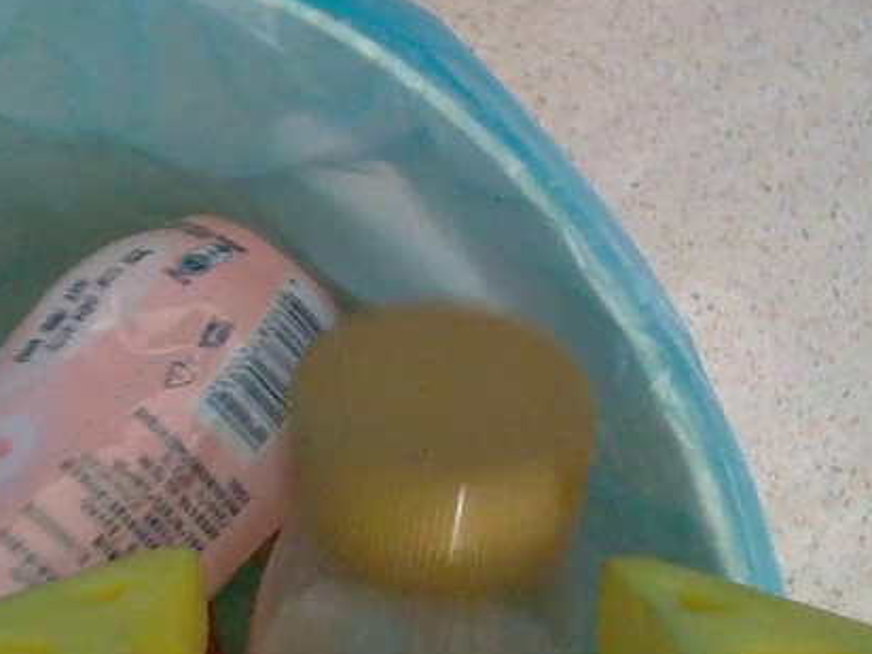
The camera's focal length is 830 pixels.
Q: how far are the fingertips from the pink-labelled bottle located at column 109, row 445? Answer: It's 0.067 m.
